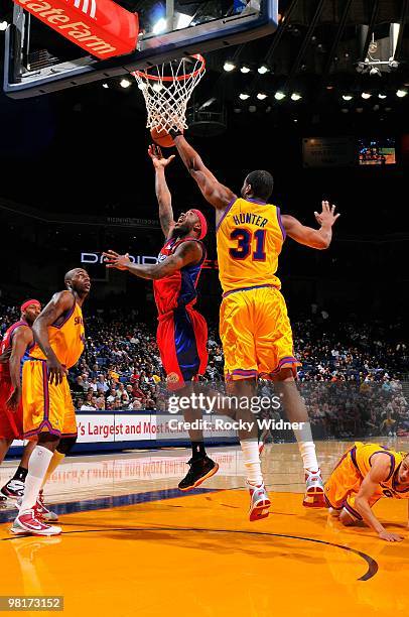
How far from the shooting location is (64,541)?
502 cm

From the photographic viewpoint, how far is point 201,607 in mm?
3354

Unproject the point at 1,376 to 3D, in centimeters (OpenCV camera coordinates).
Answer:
(-215, 72, 738)

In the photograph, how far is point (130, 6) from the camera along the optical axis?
8250 mm

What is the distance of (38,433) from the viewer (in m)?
5.53

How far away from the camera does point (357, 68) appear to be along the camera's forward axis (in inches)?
750

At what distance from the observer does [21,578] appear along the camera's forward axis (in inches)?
151

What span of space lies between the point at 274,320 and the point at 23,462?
373 centimetres

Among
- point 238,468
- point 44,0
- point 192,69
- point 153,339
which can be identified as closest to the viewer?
point 44,0

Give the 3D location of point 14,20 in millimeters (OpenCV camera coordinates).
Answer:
(-1842, -2790, 6770)

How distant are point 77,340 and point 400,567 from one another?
319cm

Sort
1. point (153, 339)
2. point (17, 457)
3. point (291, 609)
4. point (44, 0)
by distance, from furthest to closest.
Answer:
point (153, 339)
point (17, 457)
point (44, 0)
point (291, 609)

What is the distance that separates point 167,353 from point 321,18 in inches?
551

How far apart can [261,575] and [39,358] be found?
8.89 ft

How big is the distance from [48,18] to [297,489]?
19.1 ft

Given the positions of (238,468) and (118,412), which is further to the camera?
(118,412)

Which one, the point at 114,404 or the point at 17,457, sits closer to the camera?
the point at 17,457

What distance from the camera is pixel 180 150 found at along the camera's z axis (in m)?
5.63

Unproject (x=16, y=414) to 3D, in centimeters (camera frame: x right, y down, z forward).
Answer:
(-193, 109, 716)

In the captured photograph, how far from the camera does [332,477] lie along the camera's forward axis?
599 centimetres

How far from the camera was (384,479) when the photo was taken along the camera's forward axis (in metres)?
5.15

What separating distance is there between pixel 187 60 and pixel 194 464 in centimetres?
437
